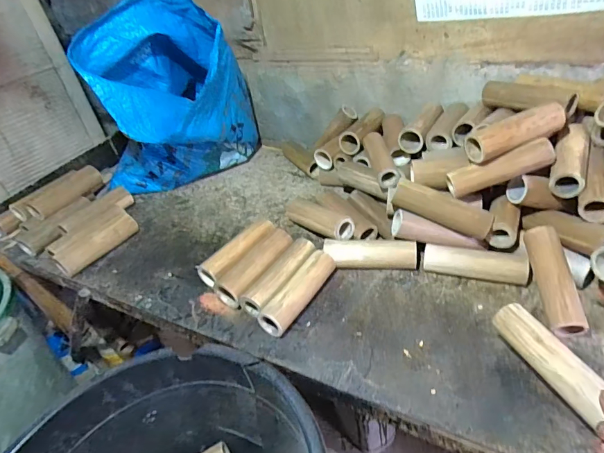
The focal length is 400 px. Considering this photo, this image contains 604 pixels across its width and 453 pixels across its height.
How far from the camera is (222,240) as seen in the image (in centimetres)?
92.6

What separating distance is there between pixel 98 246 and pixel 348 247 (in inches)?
22.15

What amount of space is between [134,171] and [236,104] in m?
0.342

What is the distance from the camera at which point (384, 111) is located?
1.045 metres

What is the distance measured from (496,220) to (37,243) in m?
1.044

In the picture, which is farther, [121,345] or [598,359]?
[121,345]

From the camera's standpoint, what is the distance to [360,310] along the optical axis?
69.7cm

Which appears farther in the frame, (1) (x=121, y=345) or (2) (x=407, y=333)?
(1) (x=121, y=345)

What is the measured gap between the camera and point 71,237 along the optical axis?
95.1 centimetres

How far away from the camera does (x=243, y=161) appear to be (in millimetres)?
1224

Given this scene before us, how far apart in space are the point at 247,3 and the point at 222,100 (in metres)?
0.353

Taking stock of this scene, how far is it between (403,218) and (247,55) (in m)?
0.786

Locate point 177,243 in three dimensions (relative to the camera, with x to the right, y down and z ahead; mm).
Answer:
(-286, 40, 941)

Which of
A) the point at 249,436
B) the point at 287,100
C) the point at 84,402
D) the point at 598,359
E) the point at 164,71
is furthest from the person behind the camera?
the point at 287,100

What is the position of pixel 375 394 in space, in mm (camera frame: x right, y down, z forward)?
(108, 243, 568)

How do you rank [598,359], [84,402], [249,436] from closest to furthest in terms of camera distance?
[598,359], [84,402], [249,436]

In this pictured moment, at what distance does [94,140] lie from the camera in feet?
4.236

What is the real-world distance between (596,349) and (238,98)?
3.128 ft

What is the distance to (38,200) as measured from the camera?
1.005 metres

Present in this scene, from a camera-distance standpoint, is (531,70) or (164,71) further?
(164,71)

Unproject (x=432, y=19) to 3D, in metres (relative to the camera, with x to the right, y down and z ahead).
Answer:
(0.305, -0.481, 0.897)

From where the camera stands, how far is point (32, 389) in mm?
972

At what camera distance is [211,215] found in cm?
102.6
